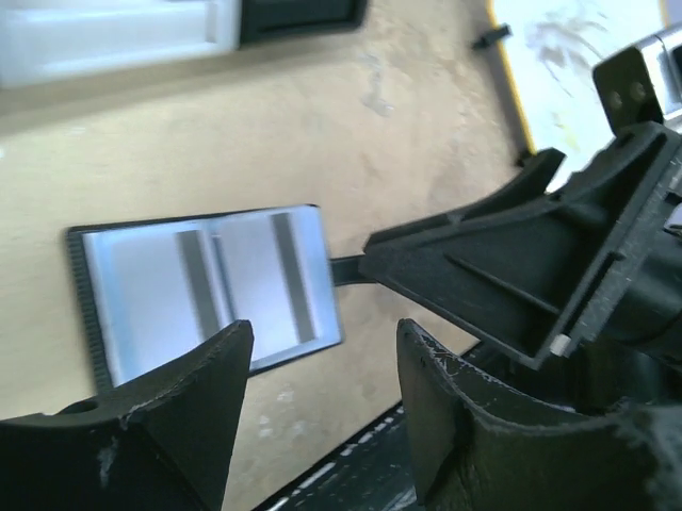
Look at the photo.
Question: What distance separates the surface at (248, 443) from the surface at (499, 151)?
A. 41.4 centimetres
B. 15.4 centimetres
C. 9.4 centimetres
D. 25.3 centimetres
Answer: A

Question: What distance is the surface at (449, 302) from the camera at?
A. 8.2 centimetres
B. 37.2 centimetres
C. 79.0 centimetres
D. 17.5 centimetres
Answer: D

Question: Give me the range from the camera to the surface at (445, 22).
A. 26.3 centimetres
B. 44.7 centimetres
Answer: B

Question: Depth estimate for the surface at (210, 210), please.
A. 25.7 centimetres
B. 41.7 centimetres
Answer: A

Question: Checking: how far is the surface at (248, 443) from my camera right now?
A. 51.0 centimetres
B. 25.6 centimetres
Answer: B

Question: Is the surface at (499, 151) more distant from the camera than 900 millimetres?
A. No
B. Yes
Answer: A

